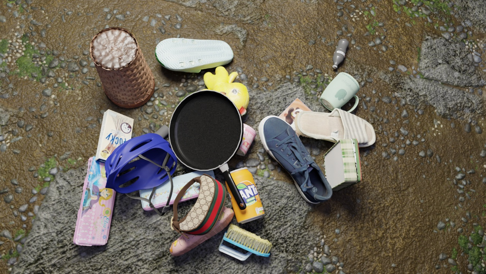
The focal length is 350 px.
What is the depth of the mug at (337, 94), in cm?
108.8
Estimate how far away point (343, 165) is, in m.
0.93
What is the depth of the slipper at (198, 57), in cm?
107.7
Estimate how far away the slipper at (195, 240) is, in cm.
93.7
